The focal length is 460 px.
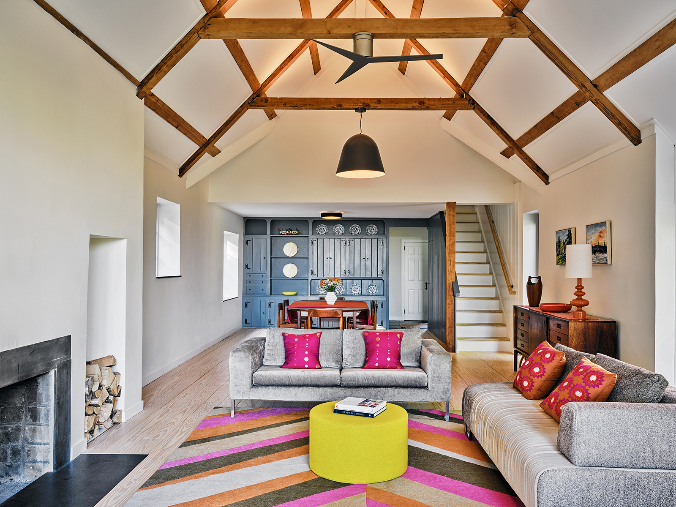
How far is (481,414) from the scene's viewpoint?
3.14 m

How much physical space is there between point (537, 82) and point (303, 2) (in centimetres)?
271

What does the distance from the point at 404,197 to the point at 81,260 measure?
16.9ft

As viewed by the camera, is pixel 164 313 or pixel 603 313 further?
pixel 164 313

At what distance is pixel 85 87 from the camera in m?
3.33

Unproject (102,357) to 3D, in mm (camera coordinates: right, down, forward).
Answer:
(-2041, 899, 3953)

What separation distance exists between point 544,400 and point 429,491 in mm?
948

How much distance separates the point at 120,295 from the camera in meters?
3.97

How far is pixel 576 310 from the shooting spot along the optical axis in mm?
4949

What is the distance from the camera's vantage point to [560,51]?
402 centimetres

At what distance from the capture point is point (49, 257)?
2957 millimetres

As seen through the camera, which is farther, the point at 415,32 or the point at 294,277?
the point at 294,277

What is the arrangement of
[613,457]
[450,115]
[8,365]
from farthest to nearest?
[450,115] → [8,365] → [613,457]

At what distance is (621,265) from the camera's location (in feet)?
14.6

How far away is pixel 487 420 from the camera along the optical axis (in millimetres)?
3002

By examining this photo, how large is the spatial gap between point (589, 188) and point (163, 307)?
525 cm

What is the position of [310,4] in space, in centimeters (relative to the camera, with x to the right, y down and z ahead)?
(-33, -295, 541)

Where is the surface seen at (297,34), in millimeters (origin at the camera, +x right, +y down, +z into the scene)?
(-369, -1989, 4133)

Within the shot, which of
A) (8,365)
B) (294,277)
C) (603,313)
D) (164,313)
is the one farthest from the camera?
(294,277)

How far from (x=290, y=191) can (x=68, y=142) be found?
445 cm

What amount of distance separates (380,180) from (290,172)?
4.86ft

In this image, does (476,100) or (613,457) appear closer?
(613,457)

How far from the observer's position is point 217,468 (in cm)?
304
